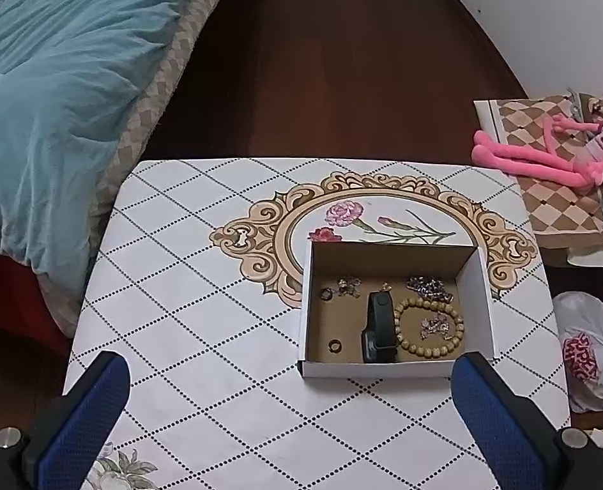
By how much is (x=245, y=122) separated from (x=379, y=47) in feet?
2.344

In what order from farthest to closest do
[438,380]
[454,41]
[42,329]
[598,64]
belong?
[454,41] → [598,64] → [42,329] → [438,380]

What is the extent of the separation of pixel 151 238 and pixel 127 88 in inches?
10.44

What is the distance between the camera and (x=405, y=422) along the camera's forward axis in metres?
0.354

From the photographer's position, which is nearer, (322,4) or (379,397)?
(379,397)

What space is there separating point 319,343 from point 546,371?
0.880 feet

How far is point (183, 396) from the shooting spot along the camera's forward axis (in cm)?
37.0

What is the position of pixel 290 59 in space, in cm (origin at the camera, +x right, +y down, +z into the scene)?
(-4.0, -73.5, 143.1)

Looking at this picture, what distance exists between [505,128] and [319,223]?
2.333ft

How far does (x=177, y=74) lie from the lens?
0.729m

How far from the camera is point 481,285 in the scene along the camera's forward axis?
1.182 feet

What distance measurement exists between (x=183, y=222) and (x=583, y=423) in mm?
976

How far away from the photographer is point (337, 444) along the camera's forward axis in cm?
34.5

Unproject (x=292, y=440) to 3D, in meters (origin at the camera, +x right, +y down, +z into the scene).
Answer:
(-0.007, 0.190, 0.348)

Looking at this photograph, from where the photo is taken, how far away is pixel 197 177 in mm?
520

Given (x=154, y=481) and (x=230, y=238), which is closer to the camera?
(x=154, y=481)

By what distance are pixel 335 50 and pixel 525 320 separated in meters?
1.384

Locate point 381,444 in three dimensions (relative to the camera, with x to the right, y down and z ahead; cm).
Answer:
(7.9, 19.6, 34.4)

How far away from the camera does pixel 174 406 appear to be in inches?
14.32

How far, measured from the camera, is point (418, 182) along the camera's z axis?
1.675 feet

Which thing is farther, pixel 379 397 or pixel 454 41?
pixel 454 41

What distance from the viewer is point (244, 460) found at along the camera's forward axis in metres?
0.337

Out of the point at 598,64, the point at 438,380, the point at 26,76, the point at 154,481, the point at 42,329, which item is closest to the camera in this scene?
the point at 154,481
